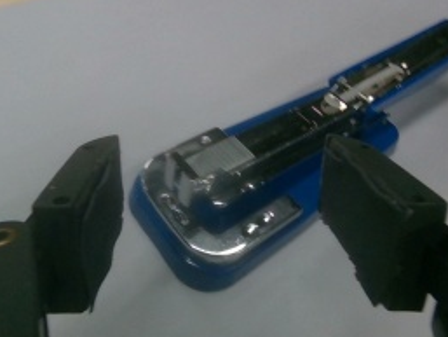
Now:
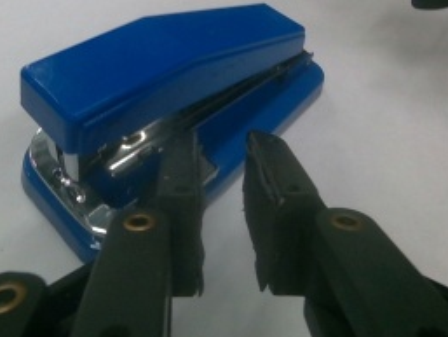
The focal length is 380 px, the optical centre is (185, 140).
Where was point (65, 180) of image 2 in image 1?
[171, 205]
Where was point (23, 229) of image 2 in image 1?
[129, 243]
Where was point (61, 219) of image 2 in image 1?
[164, 238]
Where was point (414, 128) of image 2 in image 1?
out of view
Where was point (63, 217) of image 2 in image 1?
[166, 236]
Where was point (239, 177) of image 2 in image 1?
[316, 220]
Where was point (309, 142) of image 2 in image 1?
hidden
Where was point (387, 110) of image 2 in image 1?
out of view
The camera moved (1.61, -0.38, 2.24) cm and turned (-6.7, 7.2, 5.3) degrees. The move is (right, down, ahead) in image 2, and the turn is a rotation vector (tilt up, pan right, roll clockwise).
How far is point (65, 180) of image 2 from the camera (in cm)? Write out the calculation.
Same point in image 1: (171, 205)
Lens distortion: small
With the camera's turn undone = (171, 205) rotated by (6.7, -7.2, -5.3) degrees = (127, 164)
Disparity in x = 127 - 65 = 62 px
Pixels from centre = 127 - 185 = -58 px
Depth = (focal length * move right - pixels from centre * move ahead) / disparity = (380 * 1.61 - (-58) * 2.24) / 62 = (611.8 - (-129.92)) / 62 = 741.72 / 62 = 12.0 cm
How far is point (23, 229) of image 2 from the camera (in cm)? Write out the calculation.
Same point in image 1: (129, 243)
Lens distortion: small
With the camera's turn undone = (129, 243) rotated by (6.7, -7.2, -5.3) degrees = (89, 205)
Disparity in x = 89 - 23 = 66 px
Pixels from centre = 89 - 185 = -96 px
Depth = (focal length * move right - pixels from centre * move ahead) / disparity = (380 * 1.61 - (-96) * 2.24) / 66 = (611.8 - (-215.04)) / 66 = 826.84 / 66 = 12.5 cm
